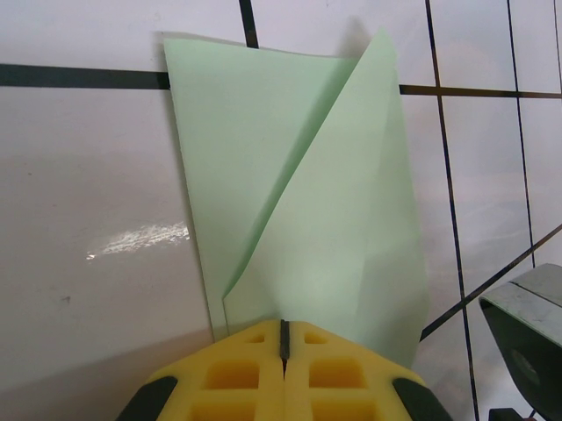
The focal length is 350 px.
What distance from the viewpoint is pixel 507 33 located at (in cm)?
20.8

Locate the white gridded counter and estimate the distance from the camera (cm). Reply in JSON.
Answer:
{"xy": [89, 228], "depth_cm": 6.9}

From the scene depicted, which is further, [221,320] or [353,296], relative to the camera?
[353,296]

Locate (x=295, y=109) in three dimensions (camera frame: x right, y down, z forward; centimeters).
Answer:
(0.5, -3.1, 10.3)

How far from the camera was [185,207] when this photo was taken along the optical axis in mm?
82

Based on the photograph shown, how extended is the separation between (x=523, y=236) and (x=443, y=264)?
10.2 cm

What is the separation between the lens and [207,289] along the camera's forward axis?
3.34 inches

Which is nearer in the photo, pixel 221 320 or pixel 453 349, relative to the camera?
pixel 221 320

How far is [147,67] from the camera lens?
0.077 meters

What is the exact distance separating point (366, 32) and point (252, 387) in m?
0.121

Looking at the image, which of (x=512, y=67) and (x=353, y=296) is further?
(x=512, y=67)

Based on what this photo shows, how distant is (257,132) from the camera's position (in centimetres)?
9.5

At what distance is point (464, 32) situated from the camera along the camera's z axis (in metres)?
0.173

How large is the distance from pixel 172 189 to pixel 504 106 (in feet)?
0.683

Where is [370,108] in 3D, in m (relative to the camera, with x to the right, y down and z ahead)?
(0.033, -0.038, 0.125)

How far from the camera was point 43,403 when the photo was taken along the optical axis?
64 mm

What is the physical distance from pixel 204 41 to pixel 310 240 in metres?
0.062

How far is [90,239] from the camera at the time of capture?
69 millimetres
